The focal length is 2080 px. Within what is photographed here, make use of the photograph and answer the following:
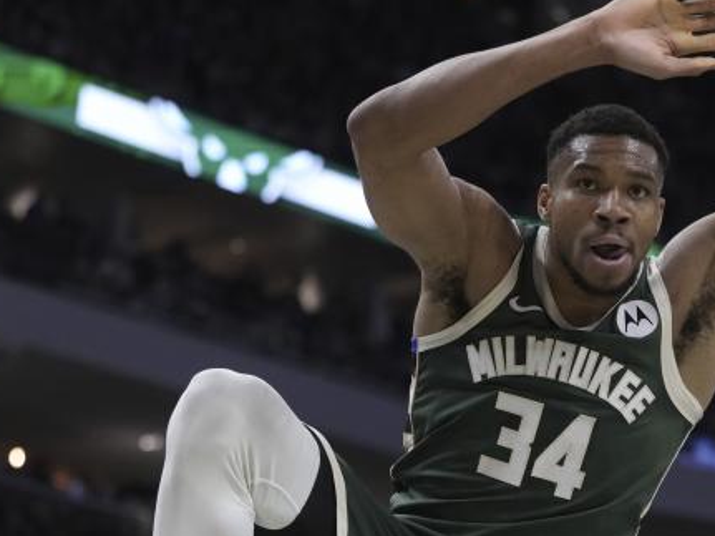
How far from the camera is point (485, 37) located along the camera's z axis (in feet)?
99.5

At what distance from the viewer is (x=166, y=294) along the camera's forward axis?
24.3 meters

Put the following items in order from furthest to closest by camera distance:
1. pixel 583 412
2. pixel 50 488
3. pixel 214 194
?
pixel 214 194 > pixel 50 488 > pixel 583 412

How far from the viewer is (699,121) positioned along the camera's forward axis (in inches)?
1217

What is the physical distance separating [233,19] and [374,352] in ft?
19.3

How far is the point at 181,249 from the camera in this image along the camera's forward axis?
26.4 metres

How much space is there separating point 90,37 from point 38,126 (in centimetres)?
192

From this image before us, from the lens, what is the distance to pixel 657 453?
490 centimetres

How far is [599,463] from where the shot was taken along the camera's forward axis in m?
4.80

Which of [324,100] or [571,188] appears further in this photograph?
[324,100]

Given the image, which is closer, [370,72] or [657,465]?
[657,465]

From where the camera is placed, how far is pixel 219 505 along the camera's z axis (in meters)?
4.38

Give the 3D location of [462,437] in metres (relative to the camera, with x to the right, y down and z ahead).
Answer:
(0.25, 0.40, 4.89)

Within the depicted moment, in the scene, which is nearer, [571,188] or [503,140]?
[571,188]

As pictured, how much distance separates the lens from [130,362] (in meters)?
23.1

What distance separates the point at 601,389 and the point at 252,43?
24.3m

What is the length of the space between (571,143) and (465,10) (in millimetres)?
26659

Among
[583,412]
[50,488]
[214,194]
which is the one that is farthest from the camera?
[214,194]

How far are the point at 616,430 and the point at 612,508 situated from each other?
19 cm

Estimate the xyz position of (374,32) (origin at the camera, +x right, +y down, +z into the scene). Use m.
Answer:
(0.25, -3.38, 30.15)

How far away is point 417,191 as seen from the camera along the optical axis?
15.7ft

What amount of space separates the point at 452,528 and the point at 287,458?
551mm

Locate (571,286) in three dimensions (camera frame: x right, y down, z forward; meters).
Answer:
(0.50, 0.04, 4.87)
